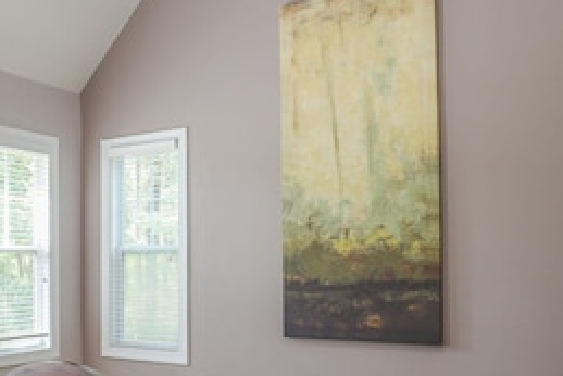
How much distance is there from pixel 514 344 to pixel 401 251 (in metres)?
0.73

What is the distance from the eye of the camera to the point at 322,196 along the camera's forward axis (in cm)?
406

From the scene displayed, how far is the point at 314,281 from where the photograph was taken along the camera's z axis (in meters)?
4.03

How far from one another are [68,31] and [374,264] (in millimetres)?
2639

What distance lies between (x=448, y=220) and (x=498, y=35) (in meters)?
0.99

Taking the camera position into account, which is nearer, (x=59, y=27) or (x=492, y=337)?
(x=492, y=337)

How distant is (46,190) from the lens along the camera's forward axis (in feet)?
15.3

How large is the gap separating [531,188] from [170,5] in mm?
2661

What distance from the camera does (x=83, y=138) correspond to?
5001 mm

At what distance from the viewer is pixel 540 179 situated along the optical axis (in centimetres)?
364

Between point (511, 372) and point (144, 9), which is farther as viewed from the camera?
point (144, 9)

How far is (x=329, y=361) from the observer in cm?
401

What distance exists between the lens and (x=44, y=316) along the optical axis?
15.0 feet

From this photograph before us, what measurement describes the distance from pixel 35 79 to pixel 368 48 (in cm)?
233

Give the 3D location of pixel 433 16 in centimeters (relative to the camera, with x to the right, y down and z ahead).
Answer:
(79, -92, 390)

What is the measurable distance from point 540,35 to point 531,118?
417 millimetres

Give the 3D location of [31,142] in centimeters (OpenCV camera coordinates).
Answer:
(-182, -34, 451)

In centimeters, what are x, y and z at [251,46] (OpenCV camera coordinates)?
(-23, -92, 443)

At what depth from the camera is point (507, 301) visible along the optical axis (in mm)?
3649

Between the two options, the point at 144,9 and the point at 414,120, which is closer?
the point at 414,120

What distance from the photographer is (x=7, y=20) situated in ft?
13.4
